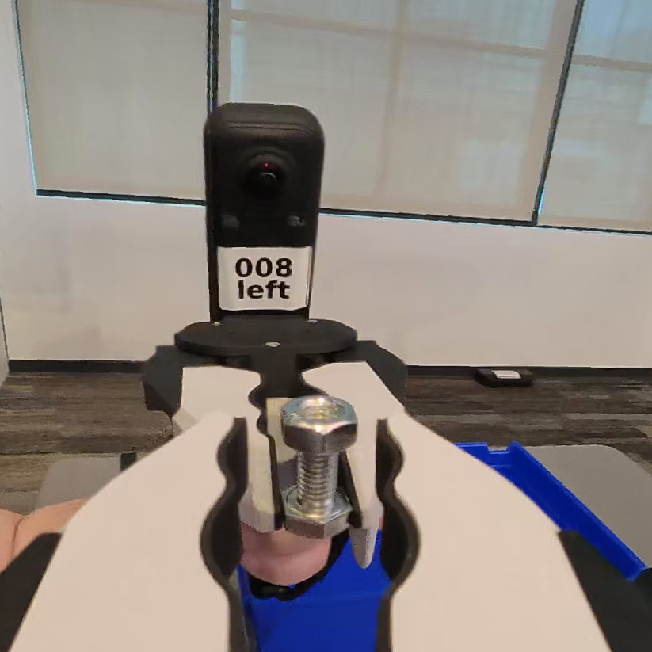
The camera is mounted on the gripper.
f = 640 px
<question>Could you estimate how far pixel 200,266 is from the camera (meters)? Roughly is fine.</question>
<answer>Roughly 2.94 m.</answer>
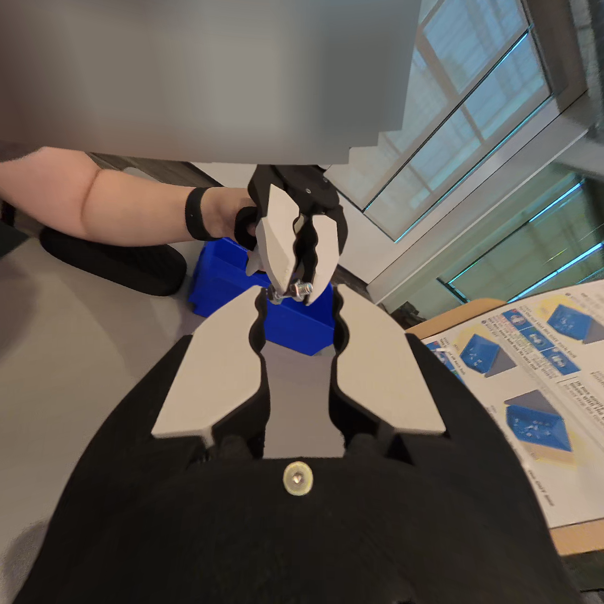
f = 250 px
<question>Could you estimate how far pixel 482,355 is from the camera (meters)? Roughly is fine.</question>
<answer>Roughly 0.43 m.</answer>
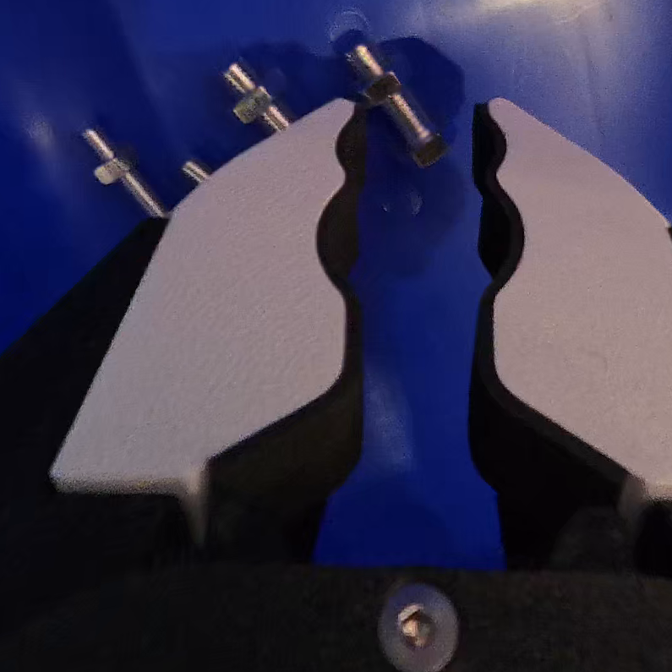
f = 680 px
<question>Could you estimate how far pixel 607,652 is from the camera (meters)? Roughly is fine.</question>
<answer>Roughly 0.05 m.</answer>
